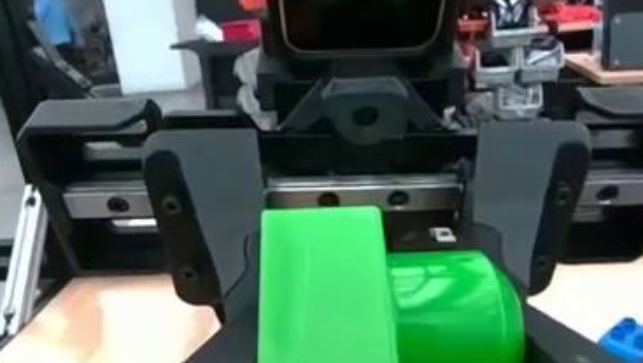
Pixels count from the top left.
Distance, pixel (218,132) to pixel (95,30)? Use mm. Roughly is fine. 4960
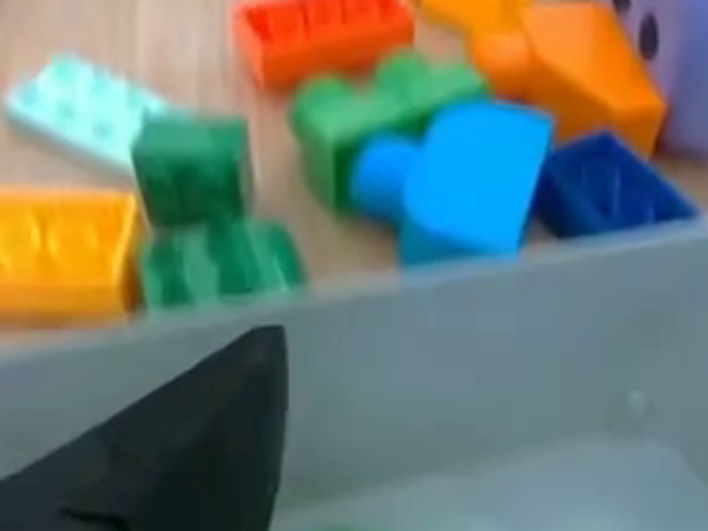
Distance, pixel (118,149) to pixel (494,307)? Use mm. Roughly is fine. 160
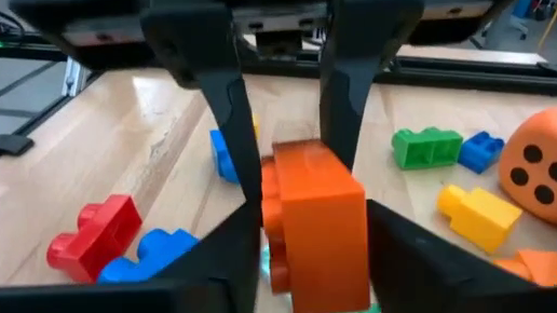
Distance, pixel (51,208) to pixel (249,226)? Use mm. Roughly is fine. 295
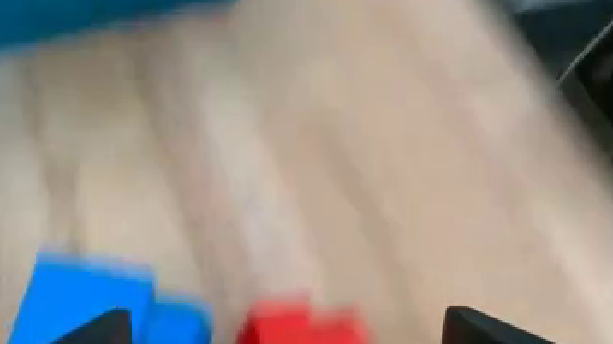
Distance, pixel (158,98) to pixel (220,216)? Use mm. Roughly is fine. 65
